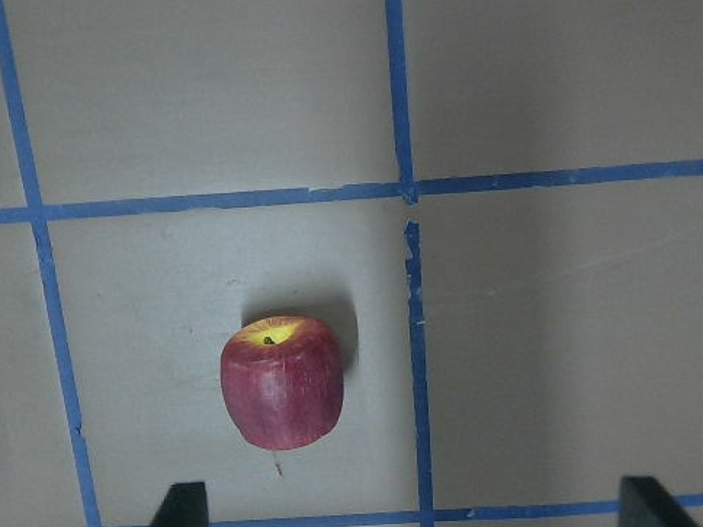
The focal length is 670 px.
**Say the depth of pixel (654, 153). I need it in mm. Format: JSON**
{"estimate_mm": 421}

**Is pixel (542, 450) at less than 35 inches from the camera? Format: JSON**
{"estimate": true}

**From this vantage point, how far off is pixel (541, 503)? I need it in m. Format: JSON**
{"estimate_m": 0.485}

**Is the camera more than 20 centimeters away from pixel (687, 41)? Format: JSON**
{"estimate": true}

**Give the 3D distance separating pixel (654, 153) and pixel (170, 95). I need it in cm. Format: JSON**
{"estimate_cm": 30.4}

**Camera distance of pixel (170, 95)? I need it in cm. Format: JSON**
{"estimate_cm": 41.7}

